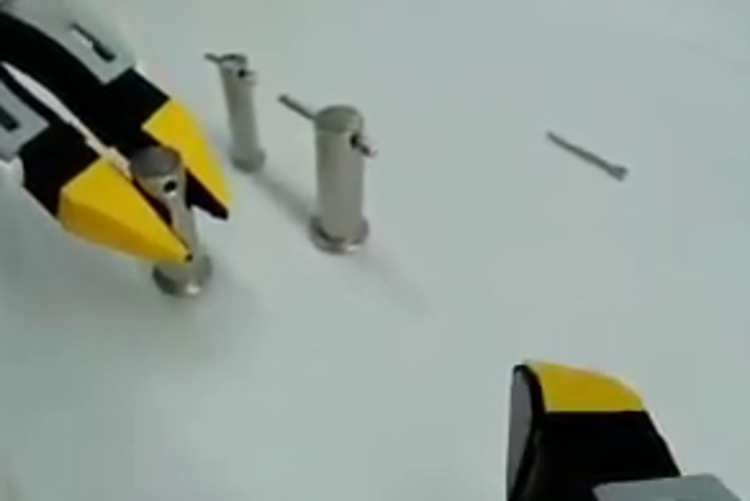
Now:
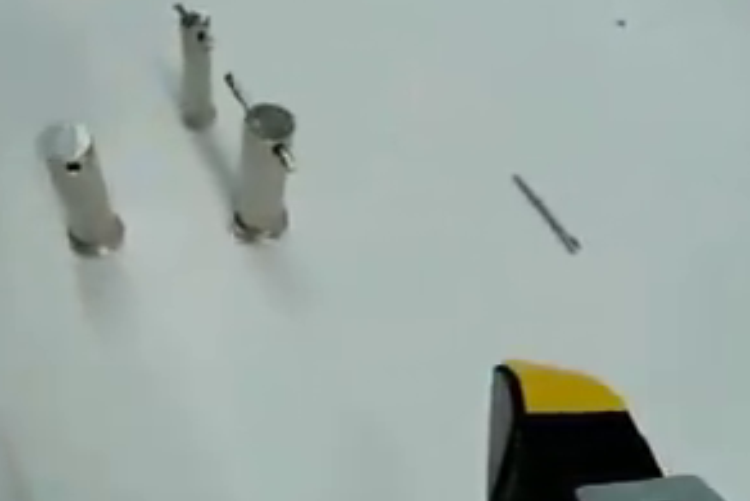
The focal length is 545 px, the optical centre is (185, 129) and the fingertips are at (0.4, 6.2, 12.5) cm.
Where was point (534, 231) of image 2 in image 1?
[580, 173]
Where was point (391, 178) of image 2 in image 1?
[444, 167]
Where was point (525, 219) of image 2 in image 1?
[569, 165]
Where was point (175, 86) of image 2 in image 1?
[222, 134]
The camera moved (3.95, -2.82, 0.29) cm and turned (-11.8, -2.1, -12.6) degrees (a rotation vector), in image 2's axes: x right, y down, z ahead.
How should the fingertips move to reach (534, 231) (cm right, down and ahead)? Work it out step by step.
Same point in image 1: (580, 173)
Lens distortion: too large to triangulate
Depth by eye ≈ 22.2 cm
Right of the camera ≈ 16.9 cm
Down from the camera ≈ 5.0 cm
From the fingertips = (right, down, depth) - fingertips = (16.9, 5.0, 22.2) - (0.4, 6.2, 12.5) = (16.5, -1.2, 9.7) cm
If I closed now, would that point be between the fingertips? no
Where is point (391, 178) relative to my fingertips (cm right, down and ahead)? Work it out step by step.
Same point in image 1: (444, 167)
Lens distortion: too large to triangulate
Depth by eye ≈ 25.1 cm
Right of the camera ≈ 10.0 cm
Down from the camera ≈ 2.4 cm
From the fingertips = (right, down, depth) - fingertips = (10.0, 2.4, 25.1) - (0.4, 6.2, 12.5) = (9.6, -3.8, 12.6) cm
If I closed now, would that point be between the fingertips? no
